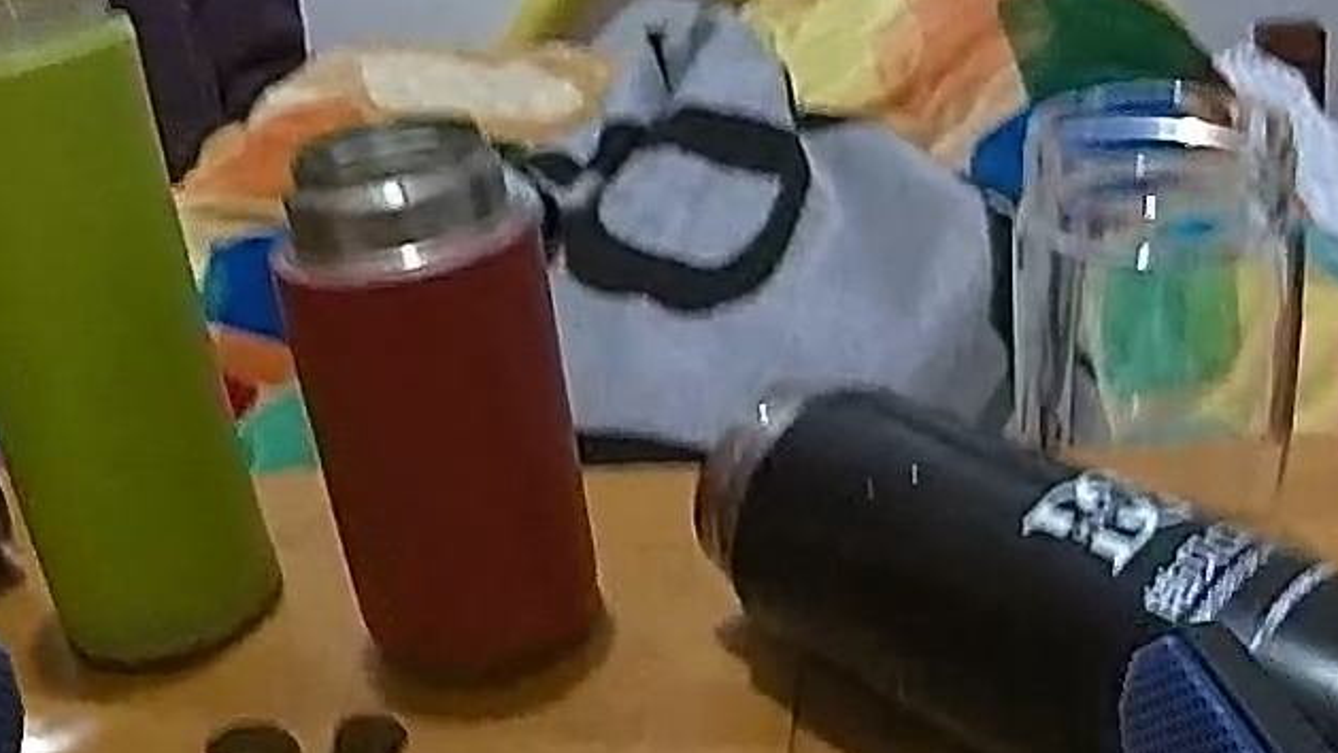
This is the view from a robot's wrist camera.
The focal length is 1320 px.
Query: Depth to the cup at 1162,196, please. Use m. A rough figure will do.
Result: 0.25m or so.
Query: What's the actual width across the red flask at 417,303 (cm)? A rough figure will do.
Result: Around 6cm, I'd say.
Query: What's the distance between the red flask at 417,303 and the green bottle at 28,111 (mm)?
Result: Close to 104mm.
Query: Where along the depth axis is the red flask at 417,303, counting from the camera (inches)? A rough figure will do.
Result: Depth: 11in.
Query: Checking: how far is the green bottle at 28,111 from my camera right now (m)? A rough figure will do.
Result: It's about 0.29m away.
